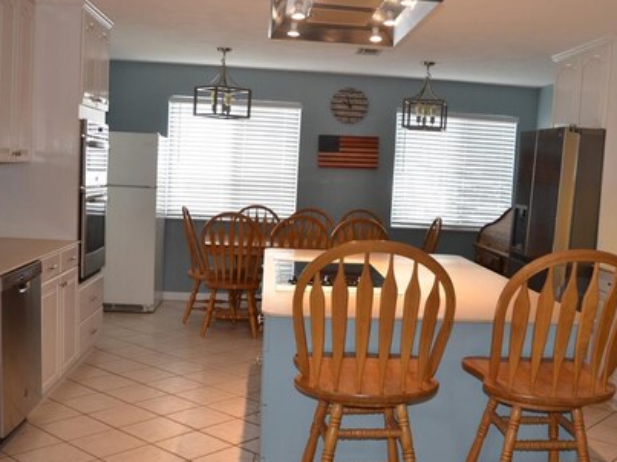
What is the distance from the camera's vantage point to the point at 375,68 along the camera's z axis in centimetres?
667

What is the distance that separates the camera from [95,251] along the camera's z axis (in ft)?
16.4

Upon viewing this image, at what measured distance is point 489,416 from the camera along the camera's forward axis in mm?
2523

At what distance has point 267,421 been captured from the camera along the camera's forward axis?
269 centimetres

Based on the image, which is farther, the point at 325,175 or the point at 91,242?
the point at 325,175

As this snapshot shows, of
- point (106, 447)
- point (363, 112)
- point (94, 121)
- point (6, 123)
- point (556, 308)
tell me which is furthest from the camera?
point (363, 112)

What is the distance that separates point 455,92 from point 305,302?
4.98 m

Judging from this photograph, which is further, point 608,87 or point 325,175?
point 325,175

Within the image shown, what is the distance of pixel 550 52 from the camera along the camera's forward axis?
536 cm

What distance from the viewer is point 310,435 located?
2563mm

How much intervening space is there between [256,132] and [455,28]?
291 centimetres

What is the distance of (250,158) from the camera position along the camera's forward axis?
23.9 ft

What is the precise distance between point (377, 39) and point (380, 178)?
3.99m

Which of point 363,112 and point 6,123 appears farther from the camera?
point 363,112

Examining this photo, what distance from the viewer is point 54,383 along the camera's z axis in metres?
4.19

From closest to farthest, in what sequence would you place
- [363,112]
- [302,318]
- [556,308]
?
[302,318]
[556,308]
[363,112]

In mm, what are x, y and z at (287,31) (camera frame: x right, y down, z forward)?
(-89, -851, 3302)

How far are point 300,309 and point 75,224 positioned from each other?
2.75m

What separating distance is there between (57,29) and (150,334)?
2325 mm

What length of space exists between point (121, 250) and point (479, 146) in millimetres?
3472

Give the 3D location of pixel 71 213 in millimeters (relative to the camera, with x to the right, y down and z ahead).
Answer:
(-1395, -103, 4615)

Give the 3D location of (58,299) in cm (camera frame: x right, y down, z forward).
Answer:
(-135, 37, 424)

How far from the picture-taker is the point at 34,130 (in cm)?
462
